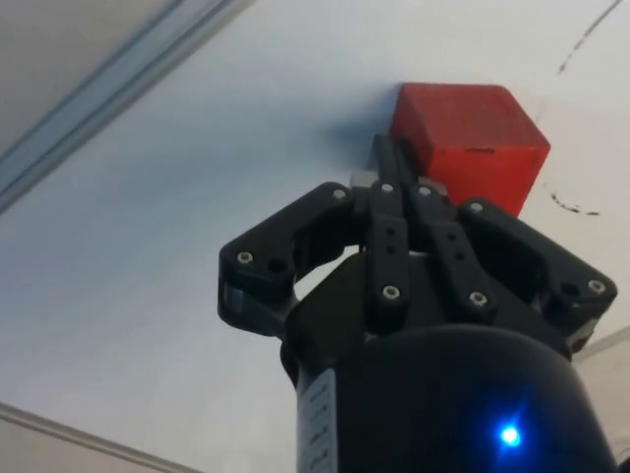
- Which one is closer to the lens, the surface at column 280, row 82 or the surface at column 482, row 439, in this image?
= surface at column 482, row 439
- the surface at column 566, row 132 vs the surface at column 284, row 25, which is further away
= surface at column 566, row 132
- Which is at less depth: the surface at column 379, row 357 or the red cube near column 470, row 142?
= surface at column 379, row 357
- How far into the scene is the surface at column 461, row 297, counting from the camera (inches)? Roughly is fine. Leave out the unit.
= 6
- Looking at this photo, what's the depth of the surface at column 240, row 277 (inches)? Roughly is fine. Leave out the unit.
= 6
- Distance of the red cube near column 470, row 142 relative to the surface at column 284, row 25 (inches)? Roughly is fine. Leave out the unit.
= 3
